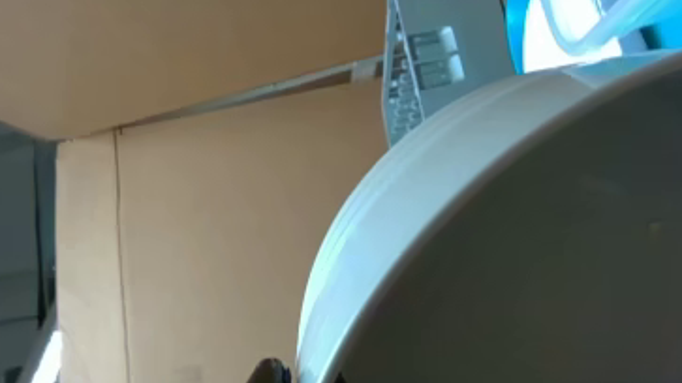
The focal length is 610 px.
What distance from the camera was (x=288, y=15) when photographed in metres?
0.87

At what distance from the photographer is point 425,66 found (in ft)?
2.04

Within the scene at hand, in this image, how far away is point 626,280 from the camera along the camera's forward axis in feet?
0.47

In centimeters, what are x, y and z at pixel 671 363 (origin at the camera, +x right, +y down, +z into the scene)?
(7.8, 4.1, 15.1)

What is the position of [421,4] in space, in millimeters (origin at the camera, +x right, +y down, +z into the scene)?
(82, -193, 630)

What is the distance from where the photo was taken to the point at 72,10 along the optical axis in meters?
0.73

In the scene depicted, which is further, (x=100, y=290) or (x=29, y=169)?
(x=29, y=169)

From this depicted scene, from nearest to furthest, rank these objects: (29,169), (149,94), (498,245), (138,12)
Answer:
1. (498,245)
2. (138,12)
3. (149,94)
4. (29,169)

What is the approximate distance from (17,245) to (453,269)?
10.500ft

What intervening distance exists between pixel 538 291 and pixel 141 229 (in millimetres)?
1217

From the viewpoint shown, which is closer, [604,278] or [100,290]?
[604,278]

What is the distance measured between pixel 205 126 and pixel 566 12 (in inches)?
44.51

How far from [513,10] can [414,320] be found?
0.48 metres

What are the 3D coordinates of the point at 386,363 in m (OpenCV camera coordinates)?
(0.009, 0.037, 0.134)

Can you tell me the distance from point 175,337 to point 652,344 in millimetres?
1191

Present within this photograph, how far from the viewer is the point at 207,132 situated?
1.28m

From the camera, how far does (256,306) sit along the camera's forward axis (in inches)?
48.70

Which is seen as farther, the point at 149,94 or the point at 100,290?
the point at 100,290

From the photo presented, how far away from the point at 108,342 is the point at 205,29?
73.3 centimetres

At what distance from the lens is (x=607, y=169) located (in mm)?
129

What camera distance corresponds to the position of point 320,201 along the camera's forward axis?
1.26m

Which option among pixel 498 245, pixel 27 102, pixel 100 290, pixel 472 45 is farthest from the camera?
pixel 100 290

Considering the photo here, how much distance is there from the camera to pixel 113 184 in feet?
4.20
